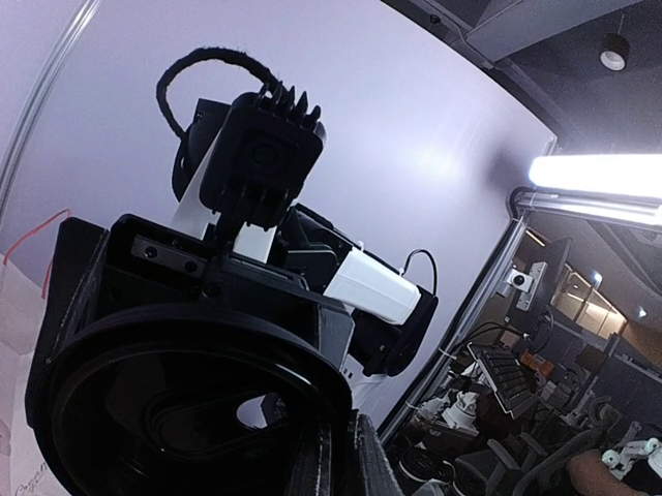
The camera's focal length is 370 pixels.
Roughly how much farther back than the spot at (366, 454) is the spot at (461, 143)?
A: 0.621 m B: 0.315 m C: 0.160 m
A
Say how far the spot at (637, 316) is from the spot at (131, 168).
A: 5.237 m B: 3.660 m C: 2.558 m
A
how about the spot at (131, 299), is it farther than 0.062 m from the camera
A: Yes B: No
A
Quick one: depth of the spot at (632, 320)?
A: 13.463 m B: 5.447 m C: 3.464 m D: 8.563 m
C
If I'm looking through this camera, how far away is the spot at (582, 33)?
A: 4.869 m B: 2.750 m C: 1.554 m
C
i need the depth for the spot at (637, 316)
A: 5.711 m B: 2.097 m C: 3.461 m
C
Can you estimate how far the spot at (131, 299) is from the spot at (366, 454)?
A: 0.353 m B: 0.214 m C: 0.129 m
C
